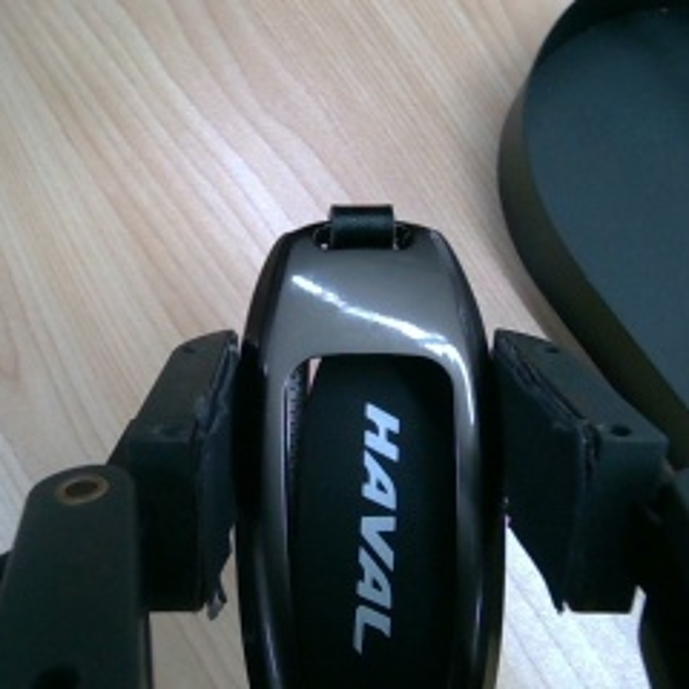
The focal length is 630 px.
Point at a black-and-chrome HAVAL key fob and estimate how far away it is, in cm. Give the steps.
Location: (368, 523)
Edges: (239, 446), (480, 446)
Size in the image = 480 - 239 = 241 px
Physical size ≈ 3.4 cm
Distance from the camera = focal length × physical size / size in the image = 630 × 3.4 / 241 = 8.9 cm
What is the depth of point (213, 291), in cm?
21.4
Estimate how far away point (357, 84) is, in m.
0.234
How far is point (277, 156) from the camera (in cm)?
22.6
